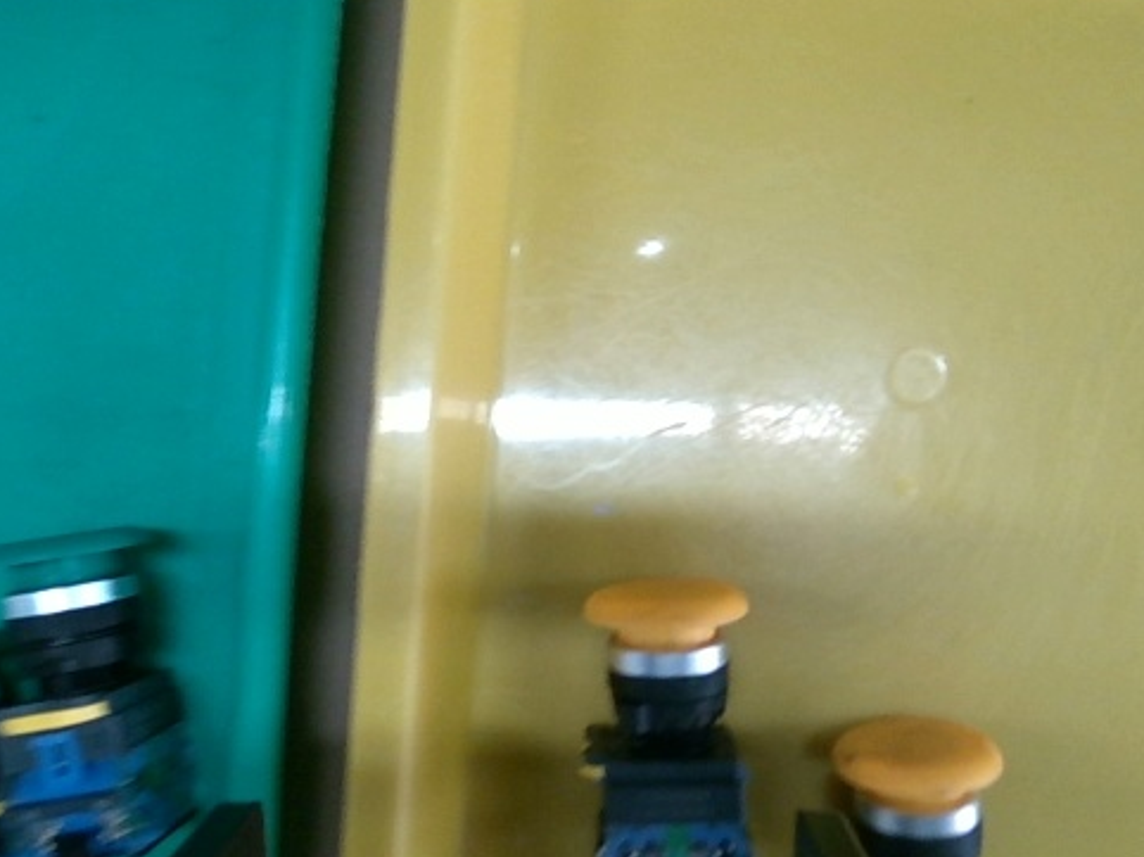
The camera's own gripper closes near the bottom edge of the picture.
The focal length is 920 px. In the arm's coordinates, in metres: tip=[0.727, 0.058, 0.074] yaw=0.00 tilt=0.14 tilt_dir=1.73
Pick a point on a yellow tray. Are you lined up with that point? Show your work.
Yellow tray: pixel (831, 283)
Going straight down, the gripper lands at: (563, 732)
Error right in the picture: about 0.072 m
Error up in the picture: about 0.116 m
Picture right, in the arm's axes = (cos(yaw), sin(yaw)) = (cos(0.00), sin(0.00)) = (1.000, 0.000)
Picture up, in the arm's axes = (-sin(yaw), cos(yaw)) = (0.000, 1.000)
Move = error right * picture right + error up * picture up = 0.072 * (1.000, 0.000) + 0.116 * (0.000, 1.000) = (0.072, 0.116) m
Goal = tip + move = (0.727, 0.058) + (0.072, 0.116) = (0.799, 0.174) m
Distance to move = sqrt(0.072^2 + 0.116^2) = 0.137 m
Lined up (within 0.02 m)? 0.137 >= 0.02, so no
